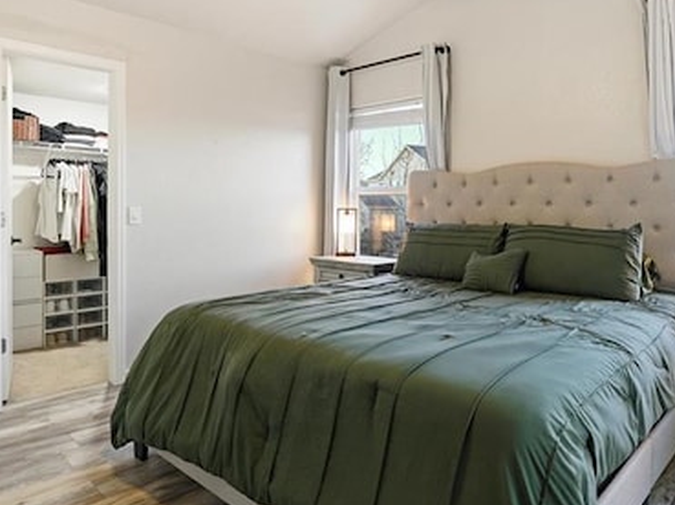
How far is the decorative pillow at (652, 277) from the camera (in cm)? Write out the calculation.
Edge pixels: (647, 255), (648, 294)
Actual size ≈ 22.0 cm
Size in pixels = sqrt((648 - 647)^2 + (294 - 255)^2) = 39 px
Focal length ≈ 510 px
Distance = focal length * actual size / size in pixels = 510 * 22.0 / 39 = 287.7 cm
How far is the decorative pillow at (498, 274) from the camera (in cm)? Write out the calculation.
Edge pixels: (463, 271), (522, 271)
Actual size ≈ 33.0 cm
Size in pixels = 522 - 463 = 59 px
Distance = focal length * actual size / size in pixels = 510 * 33.0 / 59 = 285.3 cm
